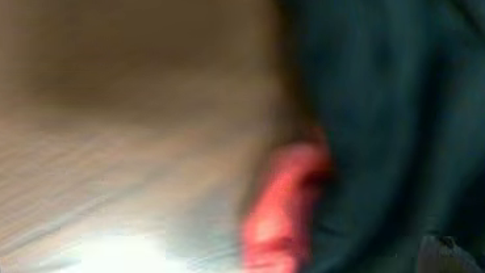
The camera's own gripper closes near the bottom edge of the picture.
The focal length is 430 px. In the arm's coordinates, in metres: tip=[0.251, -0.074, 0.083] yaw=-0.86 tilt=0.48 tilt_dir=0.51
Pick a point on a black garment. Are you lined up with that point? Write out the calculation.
Black garment: at (444, 76)
Spot straight below the gripper: (181, 201)
Offset right in the image ≈ 0.116 m
Offset up in the image ≈ 0.056 m
Image right, in the arm's axes = (cos(yaw), sin(yaw)) = (cos(-0.86), sin(-0.86)) = (0.652, -0.758)
Image up, in the arm's axes = (-sin(yaw), cos(yaw)) = (0.758, 0.652)
Move = offset right · image right + offset up · image up = 0.116 · (0.652, -0.758) + 0.056 · (0.758, 0.652) = (0.118, -0.051) m
Target = tip + move = (0.251, -0.074) + (0.118, -0.051) = (0.369, -0.125) m
Length of the move = √(0.118² + (-0.051)²) = 0.129 m
Lined up (within 0.02 m)? 0.129 ≥ 0.02, so no
